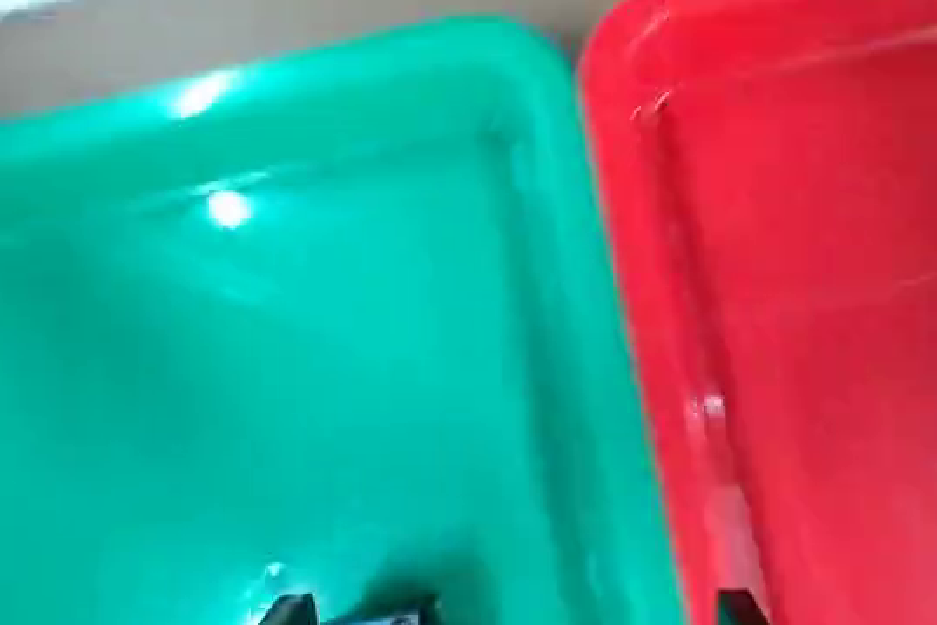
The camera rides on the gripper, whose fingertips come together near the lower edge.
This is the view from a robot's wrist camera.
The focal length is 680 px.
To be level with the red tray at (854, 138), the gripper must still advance 9.0 centimetres.
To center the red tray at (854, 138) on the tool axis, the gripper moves 11.0 centimetres to the right and 12.1 centimetres up.
